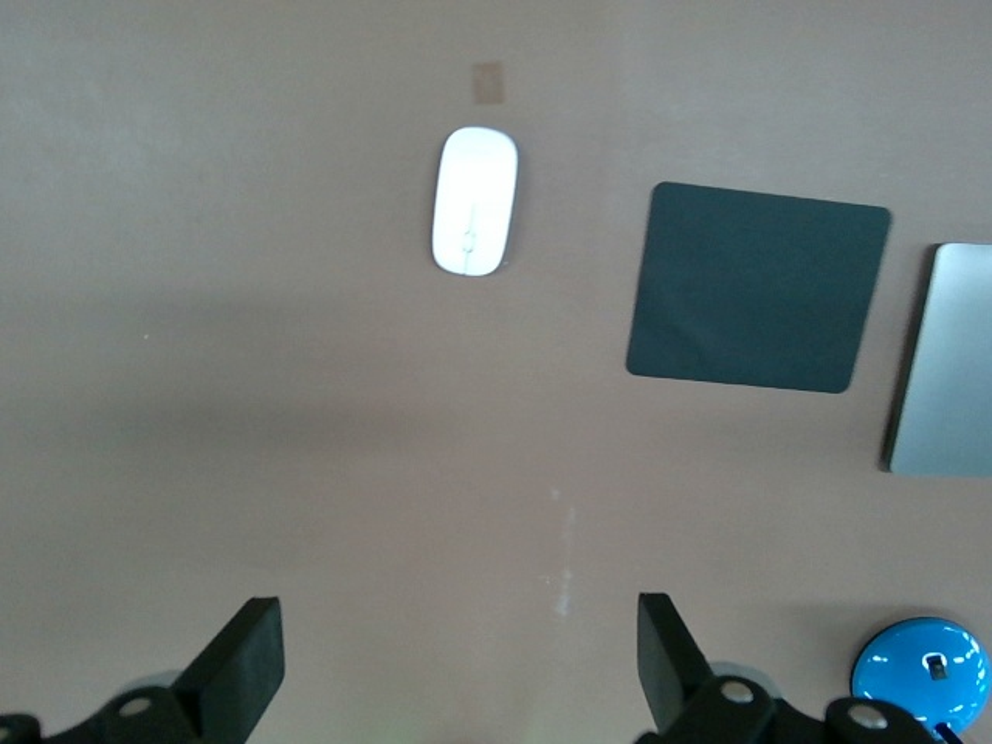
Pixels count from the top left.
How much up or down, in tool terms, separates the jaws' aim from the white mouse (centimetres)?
up by 19.2cm
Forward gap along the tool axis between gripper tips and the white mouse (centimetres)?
around 32.4cm
